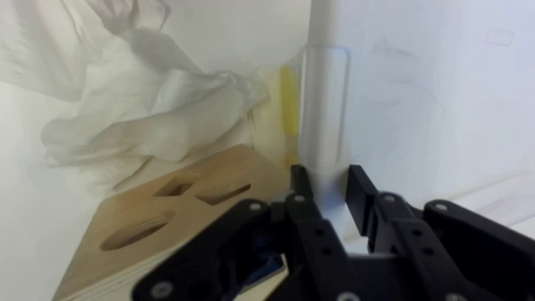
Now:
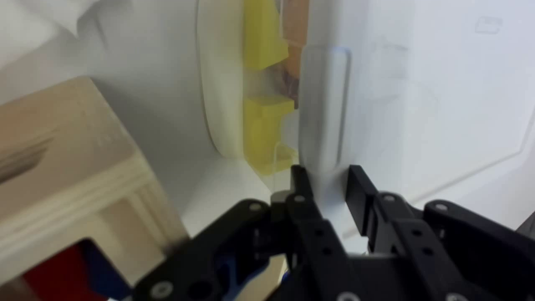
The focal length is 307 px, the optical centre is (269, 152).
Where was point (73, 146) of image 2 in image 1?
[263, 181]
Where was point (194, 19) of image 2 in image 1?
hidden
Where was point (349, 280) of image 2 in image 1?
on the gripper
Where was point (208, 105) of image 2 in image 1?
hidden
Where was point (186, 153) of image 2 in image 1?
hidden
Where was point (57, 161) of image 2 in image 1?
[259, 187]
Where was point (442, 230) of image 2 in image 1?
on the gripper
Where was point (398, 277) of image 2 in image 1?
on the gripper
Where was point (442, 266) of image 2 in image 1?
on the gripper
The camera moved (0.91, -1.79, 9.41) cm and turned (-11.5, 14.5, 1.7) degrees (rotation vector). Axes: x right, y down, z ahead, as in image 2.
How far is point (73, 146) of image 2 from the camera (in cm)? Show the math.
In image 1: (263, 181)
Lens distortion: small
Without the rotation = (263, 181) rotated by (11.5, -14.5, -1.7) degrees = (183, 120)
Shift in x = 183 − 73 = 110 px
Pixels from centre = 183 − 269 = -86 px
Depth = (focal length × move right − pixels from centre × move ahead) / shift = (307 × 0.91 − (-86) × 9.41) / 110 = (279.37 − (-809.26)) / 110 = 1088.63 / 110 = 9.9 cm
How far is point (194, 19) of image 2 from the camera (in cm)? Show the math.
In image 1: hidden, so can't triangulate
Estimated depth ≈ 21.8 cm
